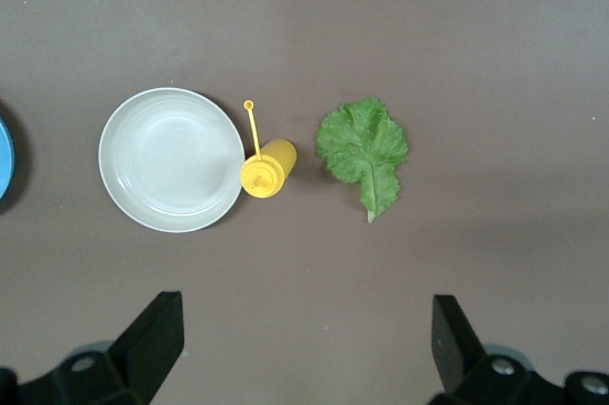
**Question:** How far do I need to slide sideways to line up with the green lettuce leaf in centimeters?
**Answer:** 4 centimeters right.

**Question:** does the gripper need to shift left to line up with the yellow squeeze bottle
Write 1 for yes and 0 for no.
**Answer:** 1

**Question:** From the fingertips, how far forward (along the gripper axis) is the yellow squeeze bottle in centimeters?
**Answer:** About 28 centimeters.

**Question:** In the approach direction, what's the distance between the fingertips and the green lettuce leaf in centimeters?
**Answer:** About 41 centimeters.

